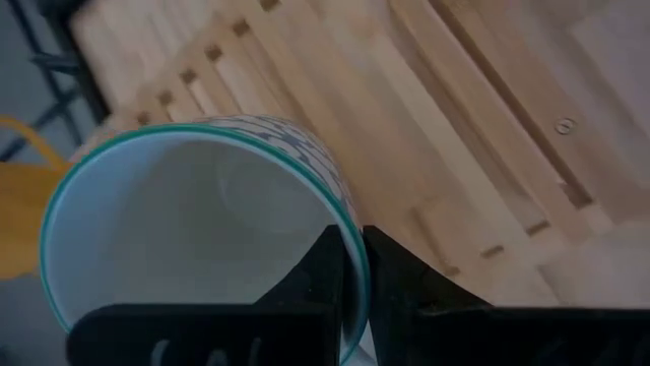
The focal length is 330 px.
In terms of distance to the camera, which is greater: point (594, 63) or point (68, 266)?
point (594, 63)
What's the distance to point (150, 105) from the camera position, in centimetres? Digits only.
25.9
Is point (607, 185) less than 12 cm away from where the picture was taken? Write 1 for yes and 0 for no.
0
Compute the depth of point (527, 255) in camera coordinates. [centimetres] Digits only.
17.9
